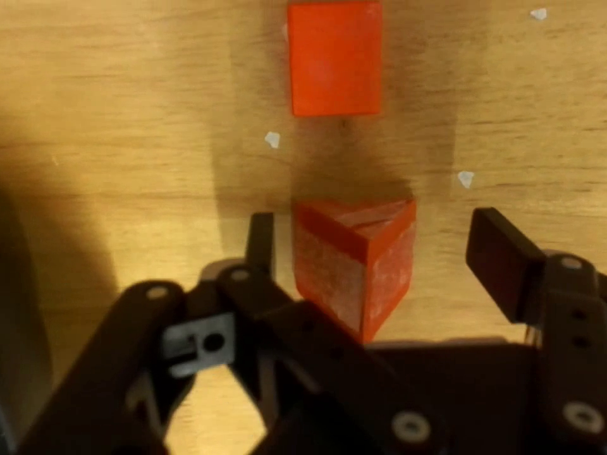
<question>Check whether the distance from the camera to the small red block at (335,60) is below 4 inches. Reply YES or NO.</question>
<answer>NO.</answer>
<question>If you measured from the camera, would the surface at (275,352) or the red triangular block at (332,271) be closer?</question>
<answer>The surface at (275,352).</answer>
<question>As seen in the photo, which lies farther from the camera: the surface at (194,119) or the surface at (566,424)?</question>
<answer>The surface at (194,119).</answer>
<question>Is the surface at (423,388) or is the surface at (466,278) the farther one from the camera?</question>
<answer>The surface at (466,278).</answer>
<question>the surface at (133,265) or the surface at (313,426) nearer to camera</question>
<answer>The surface at (313,426).</answer>
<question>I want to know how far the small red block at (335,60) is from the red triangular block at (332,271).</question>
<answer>About 2.7 inches.</answer>
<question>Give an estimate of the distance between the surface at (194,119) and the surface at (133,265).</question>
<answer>About 2.6 inches.</answer>
